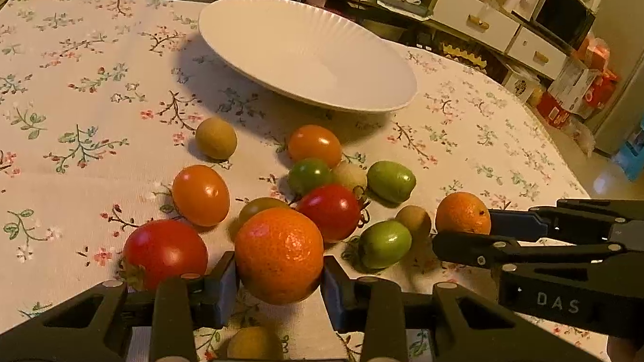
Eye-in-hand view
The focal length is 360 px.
(1) So in this shot, is the red tomato at (331, 207) right or left of the orange tomato at (200, 192)?
[1] right
[2] left
Solution: 1
(2) Given the orange tomato at (200, 192), is the white plate at (312, 55) left or right of it in the image?
[1] right
[2] left
Solution: 1
(3) Which way along the image's horizontal axis does the red tomato at (331, 207) need to go to meet the pale round fruit at (216, 136)? Select left or right.
[1] left
[2] right
Solution: 1
